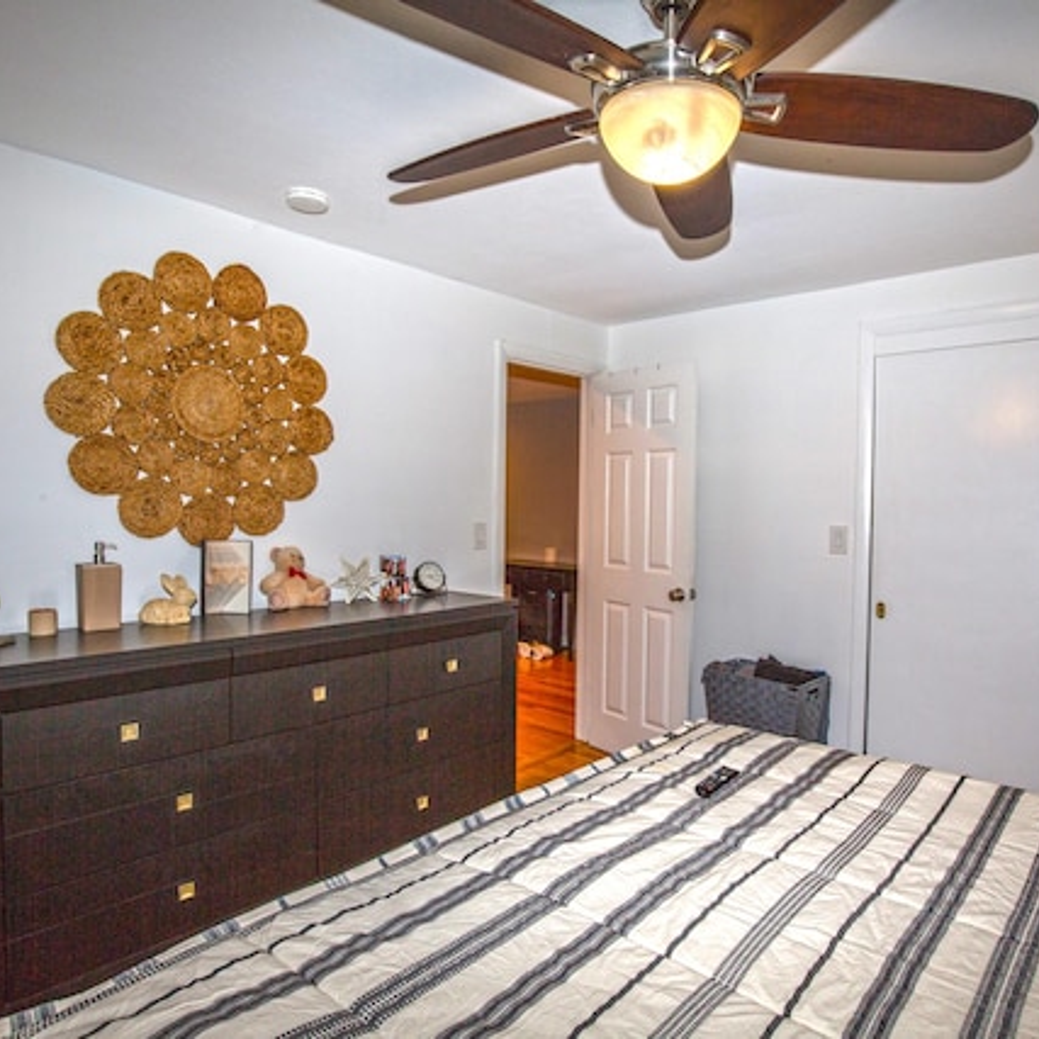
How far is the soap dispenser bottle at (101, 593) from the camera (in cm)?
211.9
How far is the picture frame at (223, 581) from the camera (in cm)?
244.0
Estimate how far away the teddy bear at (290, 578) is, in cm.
261.5
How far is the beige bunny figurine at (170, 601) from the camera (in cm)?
225.4
